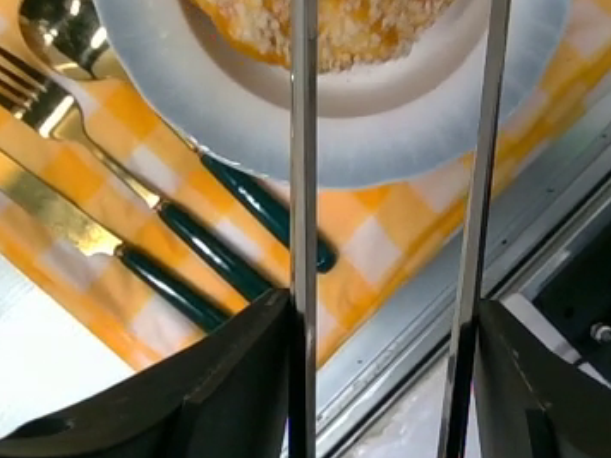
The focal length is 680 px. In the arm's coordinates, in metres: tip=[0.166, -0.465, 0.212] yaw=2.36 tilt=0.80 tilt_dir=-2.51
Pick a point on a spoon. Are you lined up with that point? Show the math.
Spoon: at (62, 33)
Spot straight below the gripper: (338, 231)
Offset right in the picture ≈ -0.123 m
Offset up in the picture ≈ 0.090 m
Picture right, in the arm's axes = (cos(yaw), sin(yaw)) = (cos(2.36), sin(2.36)) = (-0.710, 0.704)
Picture up, in the arm's axes = (-sin(yaw), cos(yaw)) = (-0.704, -0.710)
Move = offset right * picture right + offset up * picture up = -0.123 * (-0.710, 0.704) + 0.090 * (-0.704, -0.710) = (0.024, -0.150) m
New position = tip + move = (0.166, -0.465) + (0.024, -0.150) = (0.190, -0.615) m
Length of the move = sqrt(0.024^2 + (-0.150)^2) = 0.152 m
Lined up (within 0.02 m)? 0.152 >= 0.02, so no
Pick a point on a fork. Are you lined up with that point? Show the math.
Fork: at (24, 90)
Spot straight below the gripper: (338, 231)
Offset right in the picture ≈ -0.143 m
Offset up in the picture ≈ 0.066 m
Picture right, in the arm's axes = (cos(yaw), sin(yaw)) = (cos(2.36), sin(2.36)) = (-0.710, 0.704)
Picture up, in the arm's axes = (-sin(yaw), cos(yaw)) = (-0.704, -0.710)
Move = offset right * picture right + offset up * picture up = -0.143 * (-0.710, 0.704) + 0.066 * (-0.704, -0.710) = (0.055, -0.148) m
New position = tip + move = (0.166, -0.465) + (0.055, -0.148) = (0.221, -0.613) m
Length of the move = sqrt(0.055^2 + (-0.148)^2) = 0.158 m
Lined up (within 0.02 m)? 0.158 >= 0.02, so no
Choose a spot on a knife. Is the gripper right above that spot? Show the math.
Knife: at (62, 218)
Spot straight below the gripper: (338, 231)
Offset right in the picture ≈ -0.130 m
Offset up in the picture ≈ 0.006 m
Picture right, in the arm's axes = (cos(yaw), sin(yaw)) = (cos(2.36), sin(2.36)) = (-0.710, 0.704)
Picture up, in the arm's axes = (-sin(yaw), cos(yaw)) = (-0.704, -0.710)
Move = offset right * picture right + offset up * picture up = -0.130 * (-0.710, 0.704) + 0.006 * (-0.704, -0.710) = (0.088, -0.096) m
New position = tip + move = (0.166, -0.465) + (0.088, -0.096) = (0.254, -0.561) m
Length of the move = sqrt(0.088^2 + (-0.096)^2) = 0.130 m
Lined up (within 0.02 m)? 0.130 >= 0.02, so no
